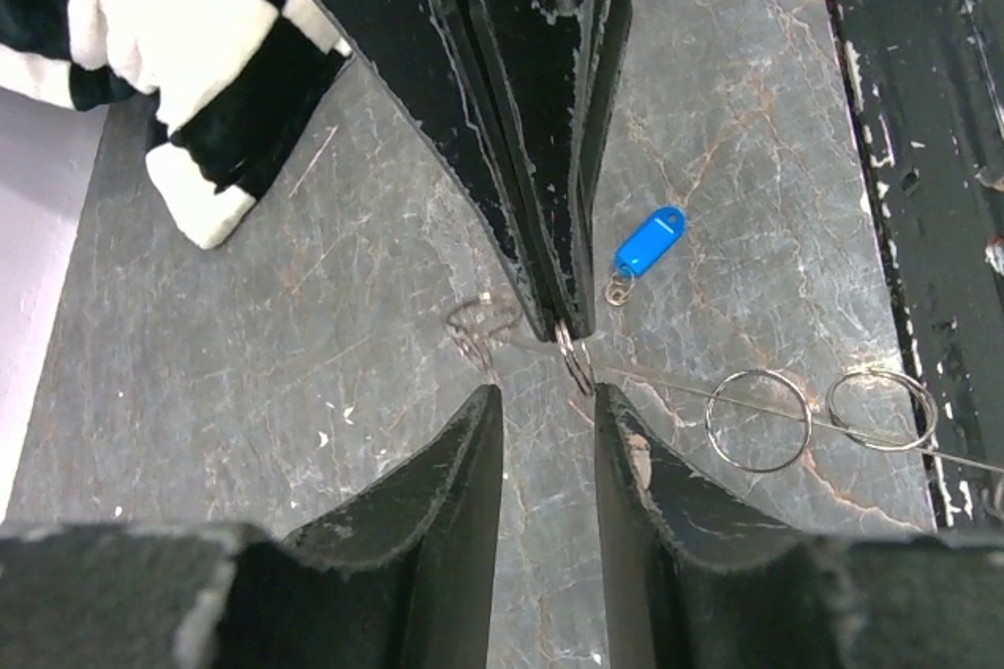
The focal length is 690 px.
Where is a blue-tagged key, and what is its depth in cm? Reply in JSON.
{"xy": [658, 233], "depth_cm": 39.1}
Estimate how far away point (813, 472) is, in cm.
32.0
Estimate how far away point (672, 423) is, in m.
0.36
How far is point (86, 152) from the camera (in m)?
0.72
